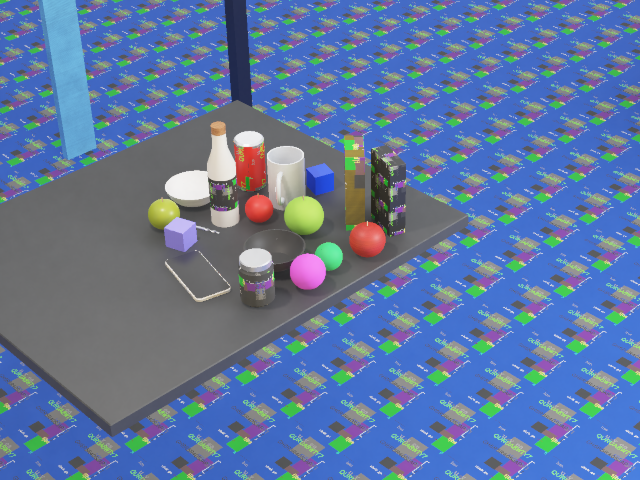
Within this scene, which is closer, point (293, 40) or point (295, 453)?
point (295, 453)

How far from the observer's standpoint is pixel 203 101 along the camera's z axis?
489.8cm

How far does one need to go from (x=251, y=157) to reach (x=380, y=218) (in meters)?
0.321

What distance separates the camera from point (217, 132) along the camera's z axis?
2.520 m

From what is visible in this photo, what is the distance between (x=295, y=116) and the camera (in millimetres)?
4775

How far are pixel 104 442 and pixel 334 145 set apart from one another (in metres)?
1.689

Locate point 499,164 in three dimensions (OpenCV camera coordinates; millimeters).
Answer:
(644, -271, 4436)

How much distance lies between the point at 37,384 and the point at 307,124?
1.670 metres

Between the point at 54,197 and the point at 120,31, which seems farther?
the point at 120,31

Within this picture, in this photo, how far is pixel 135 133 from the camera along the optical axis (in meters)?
4.694

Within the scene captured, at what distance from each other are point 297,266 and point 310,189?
0.385 meters

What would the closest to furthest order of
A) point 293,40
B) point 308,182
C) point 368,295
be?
point 308,182 → point 368,295 → point 293,40

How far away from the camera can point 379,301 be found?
12.387 ft

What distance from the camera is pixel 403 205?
8.387 feet

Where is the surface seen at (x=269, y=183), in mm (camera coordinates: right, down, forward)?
(-109, -122, 2669)

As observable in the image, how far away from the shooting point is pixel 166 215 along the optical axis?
2.591 m

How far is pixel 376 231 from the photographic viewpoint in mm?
2492

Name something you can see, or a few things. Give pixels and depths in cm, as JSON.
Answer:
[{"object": "box", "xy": [388, 190], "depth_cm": 252.7}]
